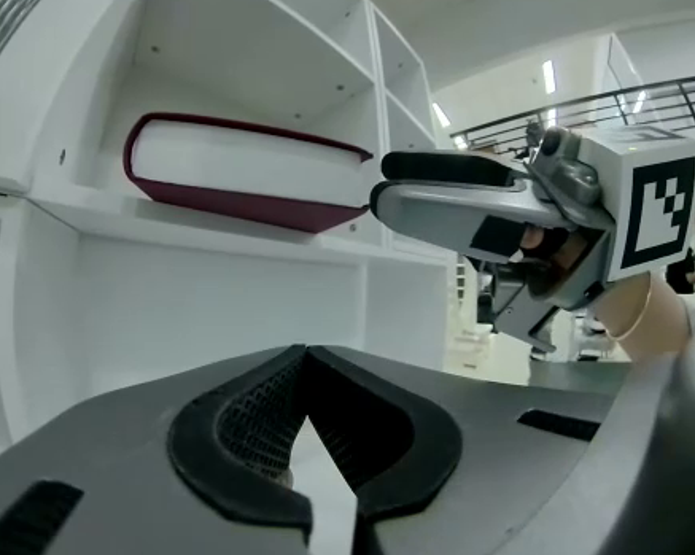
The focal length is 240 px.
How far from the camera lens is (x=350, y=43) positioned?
1.251 feet

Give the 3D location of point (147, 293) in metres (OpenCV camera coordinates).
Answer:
(-0.309, 0.039, 0.302)

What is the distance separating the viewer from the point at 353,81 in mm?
347

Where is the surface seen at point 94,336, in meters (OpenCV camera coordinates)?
(-0.365, 0.111, 0.244)

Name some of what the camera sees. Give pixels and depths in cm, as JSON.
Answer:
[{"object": "book", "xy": [247, 174], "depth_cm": 12.2}]

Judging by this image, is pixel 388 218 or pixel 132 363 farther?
pixel 132 363

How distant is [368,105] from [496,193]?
1.205ft

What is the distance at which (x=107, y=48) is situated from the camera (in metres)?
0.088

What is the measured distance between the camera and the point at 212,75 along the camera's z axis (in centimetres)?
28.6

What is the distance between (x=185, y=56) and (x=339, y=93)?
29.1cm

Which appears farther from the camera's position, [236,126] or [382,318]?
[382,318]

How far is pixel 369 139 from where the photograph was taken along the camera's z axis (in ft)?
1.202

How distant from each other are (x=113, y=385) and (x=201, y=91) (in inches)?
21.81

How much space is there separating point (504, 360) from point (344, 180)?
5.747ft

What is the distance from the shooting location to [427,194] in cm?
11.2

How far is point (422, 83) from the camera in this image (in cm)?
58.6

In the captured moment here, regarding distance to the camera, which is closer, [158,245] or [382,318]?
[158,245]

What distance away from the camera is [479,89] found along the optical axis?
3.461 metres
